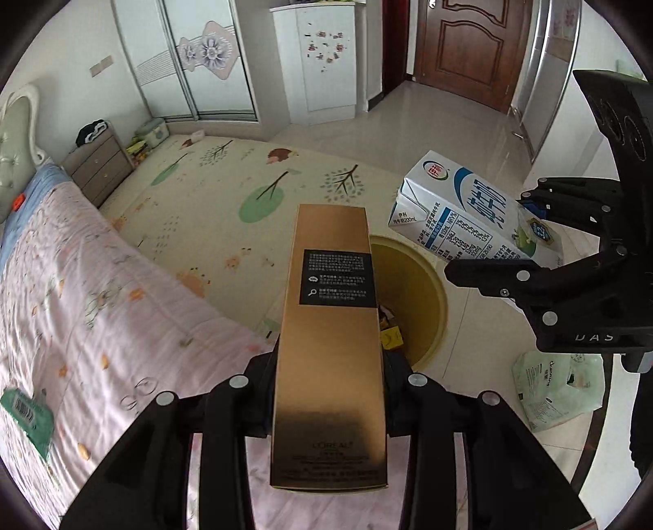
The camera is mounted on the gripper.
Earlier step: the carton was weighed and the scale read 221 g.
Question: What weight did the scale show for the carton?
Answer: 221 g

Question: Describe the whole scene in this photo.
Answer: This is a bedroom with a bed on the left, a patterned mat on the floor, cabinets along the walls and a brown door at the back. In the foreground, black grippers hold a tall gold-brown box and a white and blue carton.

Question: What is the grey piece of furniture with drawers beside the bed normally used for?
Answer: Storing small things by the bed

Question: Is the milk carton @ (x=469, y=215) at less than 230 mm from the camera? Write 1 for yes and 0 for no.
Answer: 1

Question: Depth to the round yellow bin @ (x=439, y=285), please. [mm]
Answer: ~433 mm

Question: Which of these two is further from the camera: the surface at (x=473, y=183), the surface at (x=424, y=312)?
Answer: The surface at (x=424, y=312)

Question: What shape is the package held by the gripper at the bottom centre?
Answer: It is a tall rectangular box.

